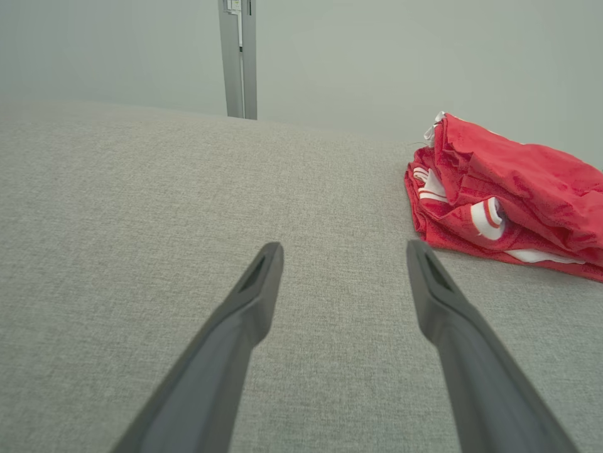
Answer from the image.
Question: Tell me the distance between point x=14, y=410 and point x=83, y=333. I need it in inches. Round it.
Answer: Around 2 inches.

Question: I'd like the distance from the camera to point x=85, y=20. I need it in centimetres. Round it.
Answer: Around 69 centimetres.

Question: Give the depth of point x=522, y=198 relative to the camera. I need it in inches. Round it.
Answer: 9 inches, roughly.

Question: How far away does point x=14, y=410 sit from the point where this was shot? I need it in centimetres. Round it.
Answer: The depth is 16 centimetres.

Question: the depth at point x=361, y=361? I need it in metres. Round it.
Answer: It's 0.18 metres away.

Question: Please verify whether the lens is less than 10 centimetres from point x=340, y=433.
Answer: no

